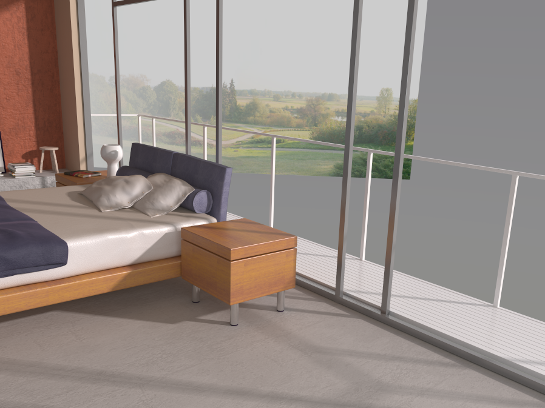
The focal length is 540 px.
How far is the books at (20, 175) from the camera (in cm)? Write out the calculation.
Opposite edges: (8, 173), (35, 173)
Physical span ≈ 35.0 cm
Apparent span = 35 - 8 = 27 px
Depth = focal length · physical span / apparent span = 540 · 35.0 / 27 = 700.0 cm
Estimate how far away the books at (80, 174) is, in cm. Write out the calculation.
Opposite edges: (63, 173), (101, 173)
Physical span ≈ 40.4 cm
Apparent span = 101 - 63 = 38 px
Depth = focal length · physical span / apparent span = 540 · 40.4 / 38 = 574.1 cm
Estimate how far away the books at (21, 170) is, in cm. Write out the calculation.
Opposite edges: (8, 170), (35, 170)
Physical span ≈ 35.8 cm
Apparent span = 35 - 8 = 27 px
Depth = focal length · physical span / apparent span = 540 · 35.8 / 27 = 716.0 cm
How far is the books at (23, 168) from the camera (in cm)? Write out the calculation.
Opposite edges: (7, 168), (35, 167)
Physical span ≈ 36.6 cm
Apparent span = √((35 - 7)² + (168 - 167)²) = 28 px
Depth = focal length · physical span / apparent span = 540 · 36.6 / 28 = 705.9 cm
